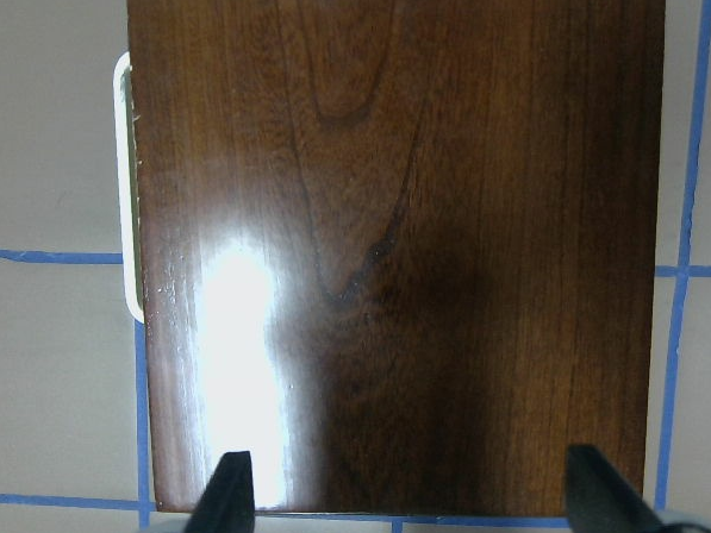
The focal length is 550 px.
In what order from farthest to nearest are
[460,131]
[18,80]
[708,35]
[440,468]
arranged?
[18,80] → [708,35] → [440,468] → [460,131]

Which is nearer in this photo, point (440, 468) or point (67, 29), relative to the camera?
point (440, 468)

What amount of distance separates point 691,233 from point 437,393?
0.33 m

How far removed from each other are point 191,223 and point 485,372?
0.17 m

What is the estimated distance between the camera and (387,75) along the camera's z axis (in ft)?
0.88

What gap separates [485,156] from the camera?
10.64 inches

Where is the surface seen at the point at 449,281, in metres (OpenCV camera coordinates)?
(0.048, 0.008, 0.278)

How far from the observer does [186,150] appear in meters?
0.28

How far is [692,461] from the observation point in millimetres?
498

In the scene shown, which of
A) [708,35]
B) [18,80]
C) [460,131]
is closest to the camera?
[460,131]

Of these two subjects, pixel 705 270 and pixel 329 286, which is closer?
pixel 329 286

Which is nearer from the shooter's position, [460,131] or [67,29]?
[460,131]

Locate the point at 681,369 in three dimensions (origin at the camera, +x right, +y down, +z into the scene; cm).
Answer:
(29.2, 9.2, 49.0)

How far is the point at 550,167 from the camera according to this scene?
0.27 meters

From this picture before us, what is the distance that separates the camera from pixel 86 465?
1.730 feet

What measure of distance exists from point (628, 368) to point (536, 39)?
16.9cm

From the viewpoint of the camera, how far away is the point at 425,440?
0.948 feet

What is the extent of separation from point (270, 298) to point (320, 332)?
0.03 meters

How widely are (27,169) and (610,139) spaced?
1.575ft

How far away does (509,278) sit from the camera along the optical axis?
0.28 meters

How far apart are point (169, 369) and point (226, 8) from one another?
0.600 feet

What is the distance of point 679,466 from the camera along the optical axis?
0.50 metres

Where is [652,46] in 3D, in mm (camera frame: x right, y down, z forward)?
(142, -105, 261)
